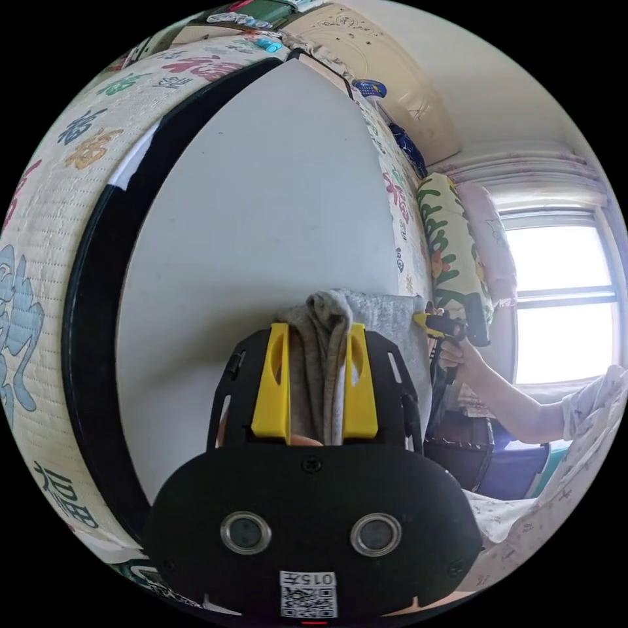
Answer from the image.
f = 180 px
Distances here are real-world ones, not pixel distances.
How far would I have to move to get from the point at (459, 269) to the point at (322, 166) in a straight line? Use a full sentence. The Euclidean distance from the point at (459, 269) to the point at (322, 166) measures 100.3 cm.
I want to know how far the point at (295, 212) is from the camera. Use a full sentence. The estimated depth of the point at (295, 212) from the camera is 23.7 cm.
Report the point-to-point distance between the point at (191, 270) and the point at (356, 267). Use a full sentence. The straight-line distance between the point at (191, 270) and the point at (356, 267) is 27.5 cm.
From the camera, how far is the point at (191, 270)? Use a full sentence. The range from the camera to the point at (191, 270) is 14.6 cm.
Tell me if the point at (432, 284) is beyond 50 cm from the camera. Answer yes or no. yes
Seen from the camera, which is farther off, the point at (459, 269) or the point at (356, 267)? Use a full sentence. Between the point at (459, 269) and the point at (356, 267), the more distant from the lens is the point at (459, 269).
